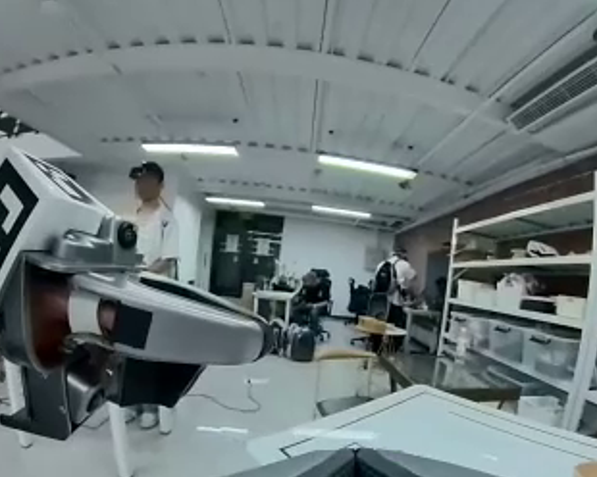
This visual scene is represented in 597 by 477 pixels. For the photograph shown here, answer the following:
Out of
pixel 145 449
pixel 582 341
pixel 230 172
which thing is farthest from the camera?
pixel 230 172

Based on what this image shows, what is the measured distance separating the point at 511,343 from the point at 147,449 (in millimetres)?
2806

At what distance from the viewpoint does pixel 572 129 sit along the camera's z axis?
1.831 meters

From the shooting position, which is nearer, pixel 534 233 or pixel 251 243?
pixel 534 233

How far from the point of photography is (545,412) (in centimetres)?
131.7

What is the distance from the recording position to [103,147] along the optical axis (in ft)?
15.196

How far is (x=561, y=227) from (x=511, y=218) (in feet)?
2.009

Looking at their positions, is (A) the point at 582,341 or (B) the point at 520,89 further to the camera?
(B) the point at 520,89

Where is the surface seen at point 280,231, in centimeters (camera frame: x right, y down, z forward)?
(-36.8, -13.8, 596.2)

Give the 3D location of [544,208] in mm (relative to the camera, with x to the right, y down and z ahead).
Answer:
(1932, -337, 1875)

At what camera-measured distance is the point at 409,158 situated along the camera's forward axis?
4.144 meters

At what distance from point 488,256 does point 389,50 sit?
2407 millimetres

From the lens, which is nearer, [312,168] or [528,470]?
[528,470]

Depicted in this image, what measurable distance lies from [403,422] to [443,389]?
0.712 m

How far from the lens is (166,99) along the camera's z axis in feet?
11.289

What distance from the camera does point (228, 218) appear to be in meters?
6.171

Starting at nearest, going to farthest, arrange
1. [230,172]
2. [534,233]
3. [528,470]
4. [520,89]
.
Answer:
[528,470], [520,89], [534,233], [230,172]

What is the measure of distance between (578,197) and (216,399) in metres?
3.327

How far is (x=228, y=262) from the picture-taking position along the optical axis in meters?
5.971

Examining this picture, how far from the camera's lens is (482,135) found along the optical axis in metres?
2.992

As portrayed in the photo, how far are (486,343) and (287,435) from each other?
8.220 feet

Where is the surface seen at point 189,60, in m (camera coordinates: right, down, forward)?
(-0.967, -1.554, 2.449)

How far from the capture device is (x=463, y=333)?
162.7cm
